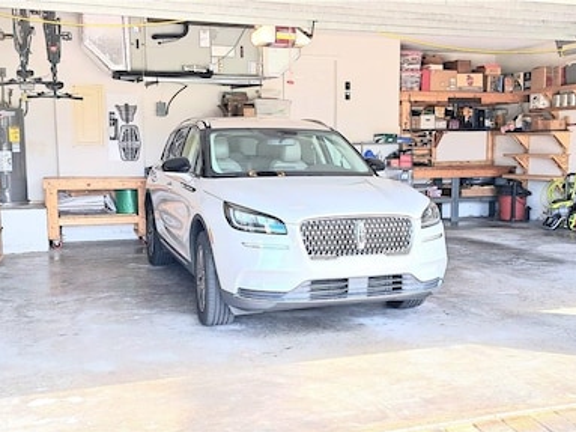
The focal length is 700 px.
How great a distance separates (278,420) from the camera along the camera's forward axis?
10.4 ft

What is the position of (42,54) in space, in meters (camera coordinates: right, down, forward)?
(-3.04, -2.00, 8.82)

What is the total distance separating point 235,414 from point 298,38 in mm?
3791

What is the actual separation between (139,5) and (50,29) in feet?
15.1

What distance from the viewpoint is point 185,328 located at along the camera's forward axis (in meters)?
4.73

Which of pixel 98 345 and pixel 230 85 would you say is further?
pixel 230 85

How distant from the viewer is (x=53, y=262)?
7438 mm

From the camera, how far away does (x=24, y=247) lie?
26.7 feet

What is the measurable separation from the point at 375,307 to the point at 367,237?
1.03m

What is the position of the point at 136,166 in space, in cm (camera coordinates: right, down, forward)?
(-199, -65, 926)

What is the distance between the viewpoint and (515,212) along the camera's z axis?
11.2 meters

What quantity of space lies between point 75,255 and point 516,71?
7812 millimetres

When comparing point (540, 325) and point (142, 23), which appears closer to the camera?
point (540, 325)

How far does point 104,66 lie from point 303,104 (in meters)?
2.78

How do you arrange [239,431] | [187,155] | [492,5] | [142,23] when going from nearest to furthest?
[239,431]
[492,5]
[187,155]
[142,23]

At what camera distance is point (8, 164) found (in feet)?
28.3

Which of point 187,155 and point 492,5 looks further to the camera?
point 187,155

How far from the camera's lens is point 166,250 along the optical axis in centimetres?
671

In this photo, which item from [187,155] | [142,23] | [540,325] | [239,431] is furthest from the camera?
[142,23]

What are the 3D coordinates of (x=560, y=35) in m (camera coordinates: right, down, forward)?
(1.95, -1.29, 4.89)

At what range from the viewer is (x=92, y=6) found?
3.85 m

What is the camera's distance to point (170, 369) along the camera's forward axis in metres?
3.89

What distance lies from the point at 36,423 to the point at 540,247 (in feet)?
21.6
